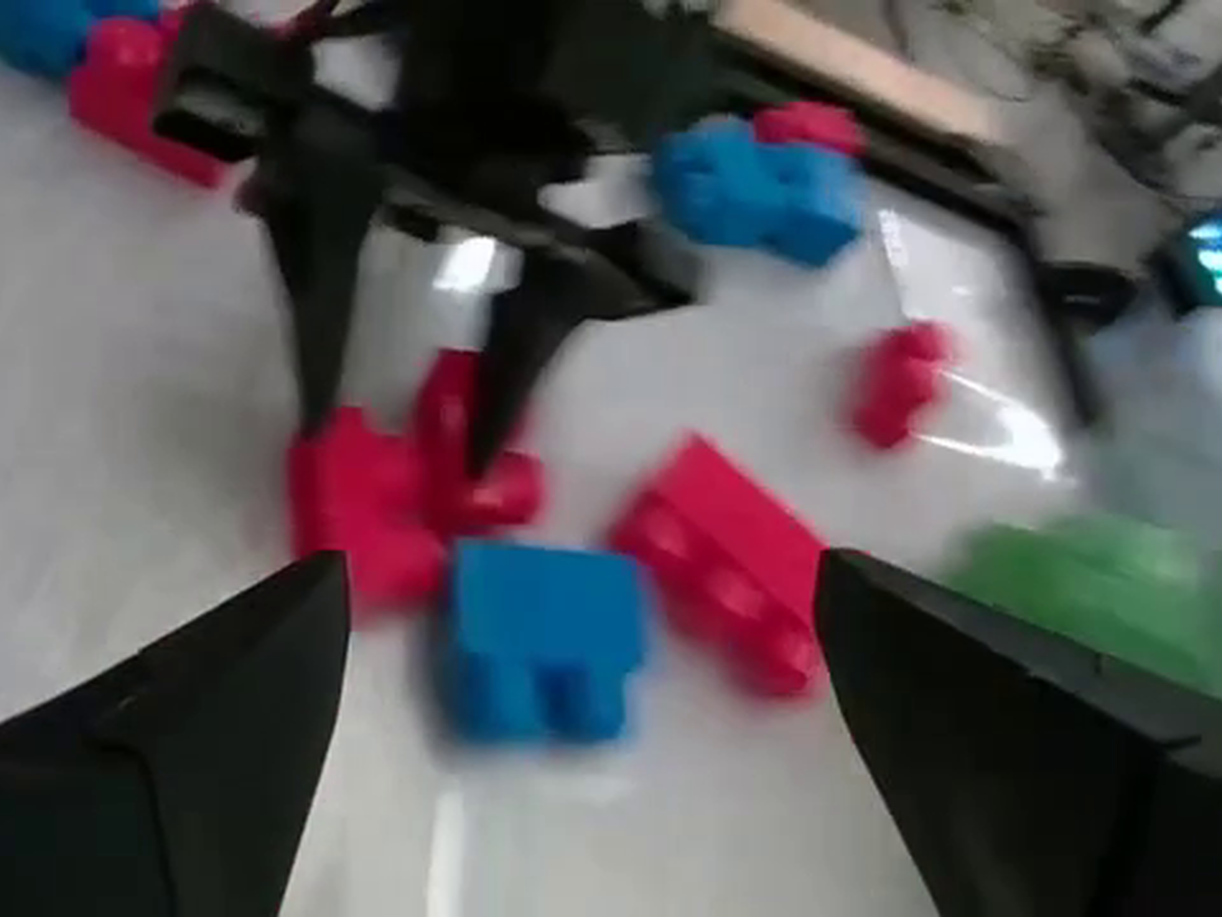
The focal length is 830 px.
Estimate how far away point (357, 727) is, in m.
0.253
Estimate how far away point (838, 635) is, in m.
0.102
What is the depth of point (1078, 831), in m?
0.065
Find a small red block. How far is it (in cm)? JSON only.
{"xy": [805, 123], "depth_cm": 47.8}
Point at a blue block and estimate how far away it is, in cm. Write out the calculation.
Location: (546, 615)
Endpoints: (445, 637), (643, 657)
Size in pixels = √((643 − 445)² + (657 − 637)²) = 199 px
Real size ≈ 6.5 cm
Distance = focal length × real size / size in pixels = 830 × 6.5 / 199 = 27.1 cm
